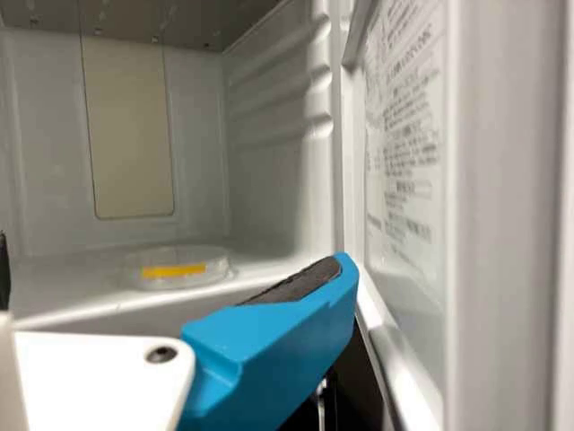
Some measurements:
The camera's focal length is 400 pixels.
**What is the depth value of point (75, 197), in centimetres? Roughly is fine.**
47 centimetres.

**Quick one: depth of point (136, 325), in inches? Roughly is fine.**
Its depth is about 11 inches.

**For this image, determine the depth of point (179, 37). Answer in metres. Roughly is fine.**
Close to 0.48 metres.

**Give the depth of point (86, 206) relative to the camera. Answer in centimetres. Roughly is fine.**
48 centimetres.

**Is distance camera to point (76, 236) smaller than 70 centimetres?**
Yes.

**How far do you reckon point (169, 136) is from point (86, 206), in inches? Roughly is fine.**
roughly 5 inches

